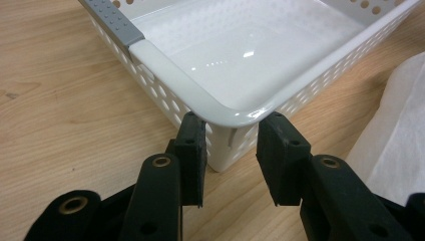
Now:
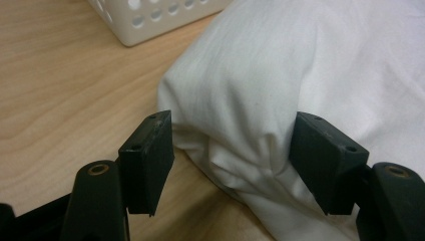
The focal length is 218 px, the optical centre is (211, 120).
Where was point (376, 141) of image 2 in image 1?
out of view
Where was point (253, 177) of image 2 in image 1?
out of view
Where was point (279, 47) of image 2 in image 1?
out of view
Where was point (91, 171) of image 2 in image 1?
on the gripper
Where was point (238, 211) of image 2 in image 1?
out of view
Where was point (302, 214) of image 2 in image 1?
out of view
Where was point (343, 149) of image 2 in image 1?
on the gripper
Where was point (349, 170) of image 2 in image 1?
on the gripper
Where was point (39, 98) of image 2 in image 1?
hidden
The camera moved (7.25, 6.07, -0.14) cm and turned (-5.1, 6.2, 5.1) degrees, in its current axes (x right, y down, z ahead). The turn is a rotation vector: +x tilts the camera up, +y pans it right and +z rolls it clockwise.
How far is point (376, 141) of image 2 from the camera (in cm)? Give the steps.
Match in image 1: out of view, so can't triangulate
Depth ≈ 9.4 cm
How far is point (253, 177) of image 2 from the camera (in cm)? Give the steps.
Match in image 1: out of view, so can't triangulate
Depth ≈ 9.0 cm
